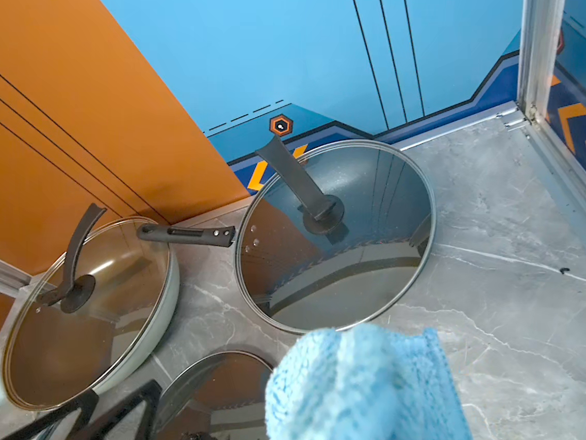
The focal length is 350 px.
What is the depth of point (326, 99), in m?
0.623
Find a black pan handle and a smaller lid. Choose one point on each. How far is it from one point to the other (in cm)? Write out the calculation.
Black pan handle: at (216, 236), depth ≈ 56.8 cm
Smaller lid: at (64, 350), depth ≈ 60.5 cm
Offset across the image ≈ 33.6 cm
Depth offset = 60.5 - 56.8 = 3.7 cm
Total distance = √(offset across the image² + depth offset²) = √(33.6² + 3.7²) = 33.8 cm
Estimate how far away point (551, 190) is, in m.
0.528
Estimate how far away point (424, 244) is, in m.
0.453
